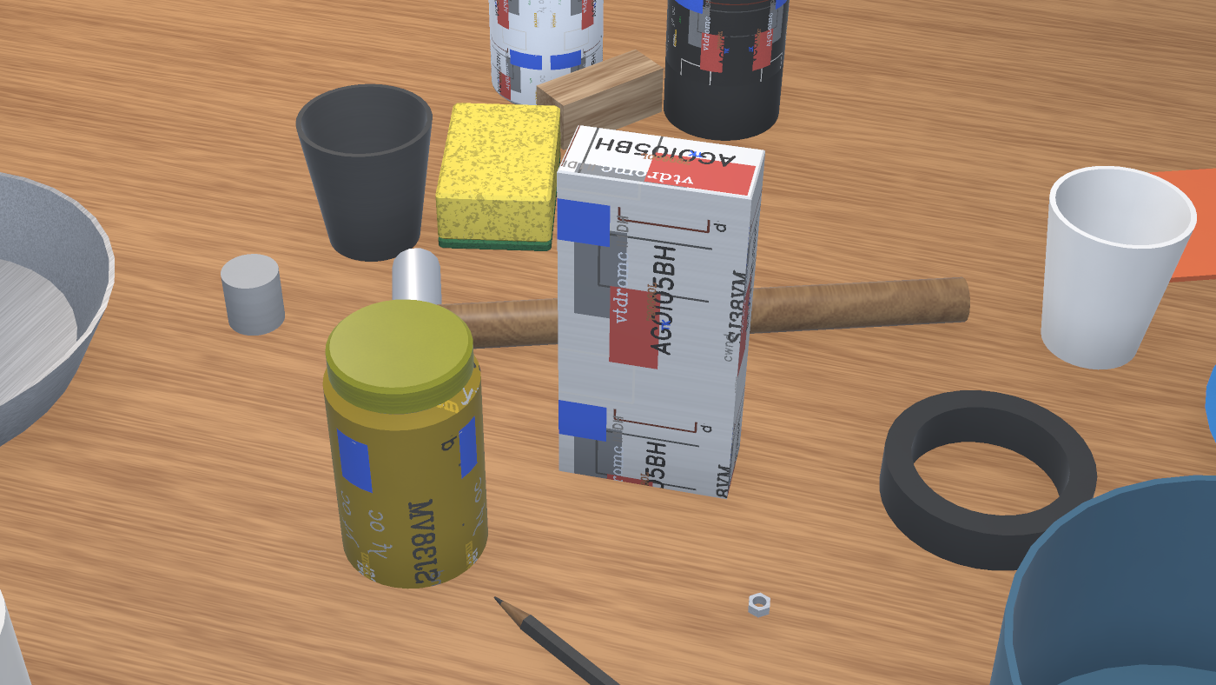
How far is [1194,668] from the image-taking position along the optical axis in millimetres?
745

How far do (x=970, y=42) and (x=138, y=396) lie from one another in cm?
62.9

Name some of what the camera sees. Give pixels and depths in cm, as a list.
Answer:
- cylinder [253,294]: 90.2 cm
- cup [1104,275]: 85.9 cm

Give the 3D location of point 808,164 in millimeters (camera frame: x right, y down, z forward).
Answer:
(126, -112, 1057)

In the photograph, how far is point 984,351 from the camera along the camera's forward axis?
36.15 inches

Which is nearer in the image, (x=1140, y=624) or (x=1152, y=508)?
(x=1152, y=508)

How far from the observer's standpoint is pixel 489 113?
40.44 inches

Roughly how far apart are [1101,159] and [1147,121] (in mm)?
61

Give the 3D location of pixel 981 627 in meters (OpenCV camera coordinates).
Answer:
(0.171, 0.130, 0.767)

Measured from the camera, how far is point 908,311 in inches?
36.14

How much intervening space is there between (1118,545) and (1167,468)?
174 millimetres

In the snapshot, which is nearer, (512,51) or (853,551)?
(853,551)

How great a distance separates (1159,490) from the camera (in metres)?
0.68

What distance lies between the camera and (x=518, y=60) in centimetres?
107.8

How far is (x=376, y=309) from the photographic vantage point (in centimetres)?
74.0

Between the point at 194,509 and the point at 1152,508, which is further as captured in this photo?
the point at 194,509

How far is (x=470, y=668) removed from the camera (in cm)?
74.5

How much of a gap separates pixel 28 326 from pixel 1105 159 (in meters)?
0.66
